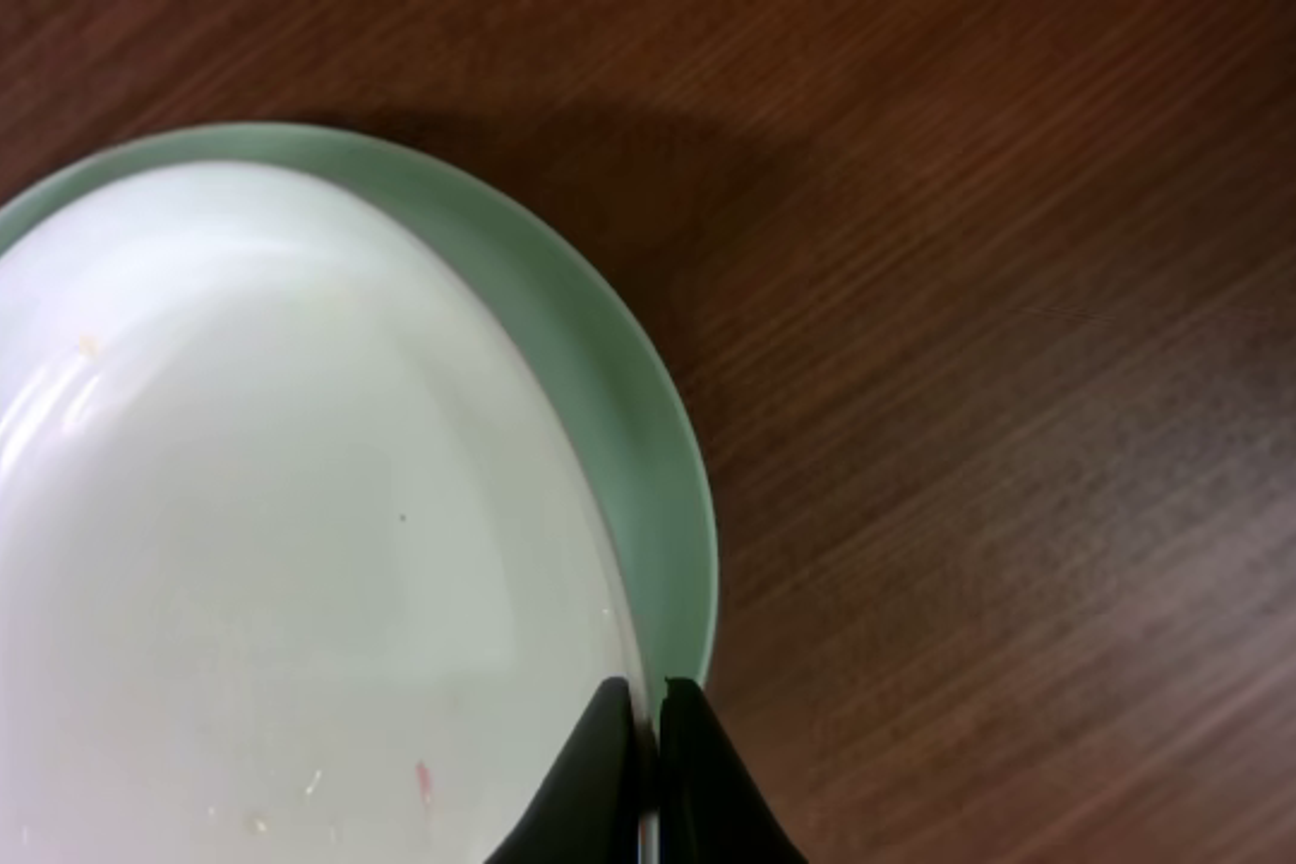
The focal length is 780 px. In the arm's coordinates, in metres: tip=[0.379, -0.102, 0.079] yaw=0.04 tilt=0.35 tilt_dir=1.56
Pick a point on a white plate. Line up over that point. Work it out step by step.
White plate: pixel (250, 529)
Where the gripper would land: (642, 554)
Offset right in the picture ~ -0.067 m
Offset up in the picture ~ 0.014 m
Picture right, in the arm's axes = (cos(yaw), sin(yaw)) = (cos(0.04), sin(0.04)) = (0.999, 0.040)
Picture up, in the arm's axes = (-sin(yaw), cos(yaw)) = (-0.040, 0.999)
Move = offset right * picture right + offset up * picture up = -0.067 * (0.999, 0.040) + 0.014 * (-0.040, 0.999) = (-0.067, 0.011) m
Goal = tip + move = (0.379, -0.102) + (-0.067, 0.011) = (0.312, -0.091) m
Length of the move = sqrt((-0.067)**2 + 0.011**2) = 0.068 m
Lined up before moving (within 0.02 m)? 0.068 >= 0.02, so no
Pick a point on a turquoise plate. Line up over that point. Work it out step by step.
Turquoise plate: pixel (651, 483)
Where the gripper would land: (642, 554)
Offset right in the picture ~ 0.003 m
Offset up in the picture ~ 0.016 m
Picture right, in the arm's axes = (cos(yaw), sin(yaw)) = (cos(0.04), sin(0.04)) = (0.999, 0.040)
Picture up, in the arm's axes = (-sin(yaw), cos(yaw)) = (-0.040, 0.999)
Move = offset right * picture right + offset up * picture up = 0.003 * (0.999, 0.040) + 0.016 * (-0.040, 0.999) = (0.002, 0.016) m
Goal = tip + move = (0.379, -0.102) + (0.002, 0.016) = (0.381, -0.086) m
Length of the move = sqrt(0.002**2 + 0.016**2) = 0.016 m
Lined up before moving (within 0.02 m)? 0.016 < 0.02, so yes
